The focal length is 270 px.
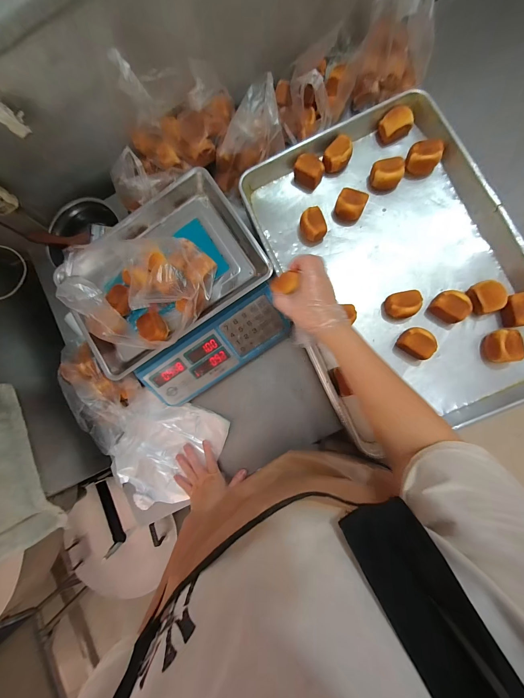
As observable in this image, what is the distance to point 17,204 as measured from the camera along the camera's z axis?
2.040ft

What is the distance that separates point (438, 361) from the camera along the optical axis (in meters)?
0.52

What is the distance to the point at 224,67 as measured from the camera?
602mm

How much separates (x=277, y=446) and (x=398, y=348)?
1.117ft

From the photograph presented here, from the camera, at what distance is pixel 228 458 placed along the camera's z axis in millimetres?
627

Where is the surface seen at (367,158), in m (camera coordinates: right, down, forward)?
(0.219, -0.395, 0.561)

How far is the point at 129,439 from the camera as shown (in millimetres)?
601

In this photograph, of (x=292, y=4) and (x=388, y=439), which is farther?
(x=292, y=4)

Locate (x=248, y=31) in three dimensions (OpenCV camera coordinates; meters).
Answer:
(-0.029, -0.682, 0.579)

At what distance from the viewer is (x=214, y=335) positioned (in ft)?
1.86

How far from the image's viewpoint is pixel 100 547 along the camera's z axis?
96.2cm

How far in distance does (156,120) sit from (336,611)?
71.7 centimetres

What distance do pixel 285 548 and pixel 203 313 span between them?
382 millimetres

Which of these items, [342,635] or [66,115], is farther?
[66,115]

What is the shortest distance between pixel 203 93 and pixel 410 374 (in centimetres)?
62.3

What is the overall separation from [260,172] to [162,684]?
28.01 inches

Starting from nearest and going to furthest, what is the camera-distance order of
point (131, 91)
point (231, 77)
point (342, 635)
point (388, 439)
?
point (342, 635), point (388, 439), point (131, 91), point (231, 77)

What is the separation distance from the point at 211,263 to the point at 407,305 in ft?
1.21

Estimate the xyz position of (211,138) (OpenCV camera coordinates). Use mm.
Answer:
(-111, -463, 595)

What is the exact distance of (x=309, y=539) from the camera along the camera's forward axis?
230 millimetres

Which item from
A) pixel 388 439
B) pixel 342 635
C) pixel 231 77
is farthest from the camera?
pixel 231 77

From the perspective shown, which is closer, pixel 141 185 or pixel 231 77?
pixel 141 185

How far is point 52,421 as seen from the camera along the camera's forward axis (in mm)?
622
